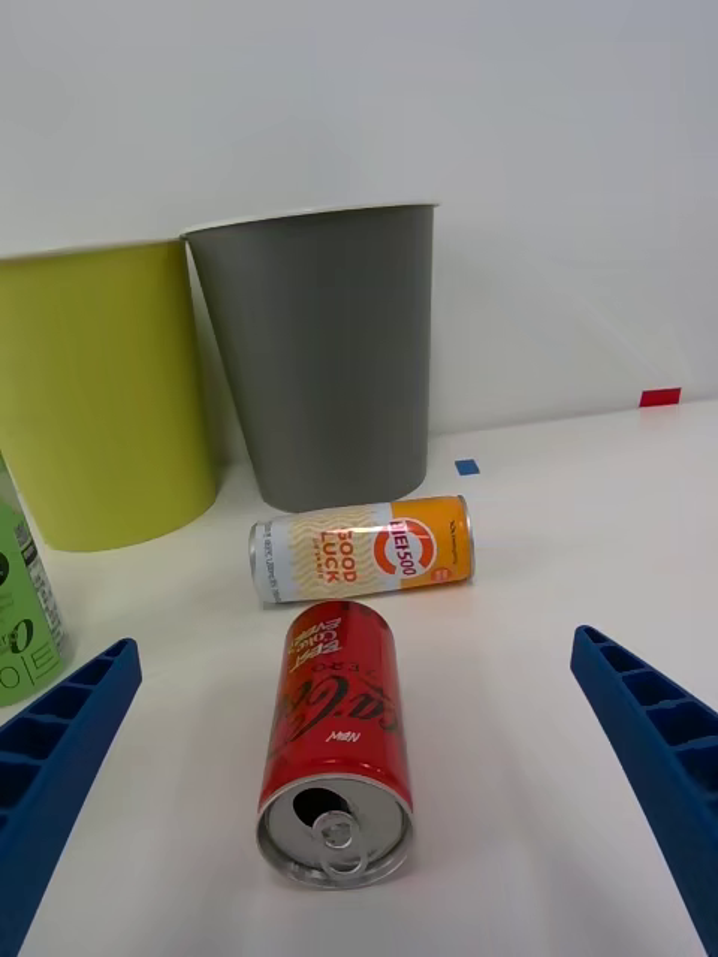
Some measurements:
Q1. How far are the green bottle near (x=23, y=597) and the gray bin near (x=323, y=349) from each other?
A1. 25.1 cm

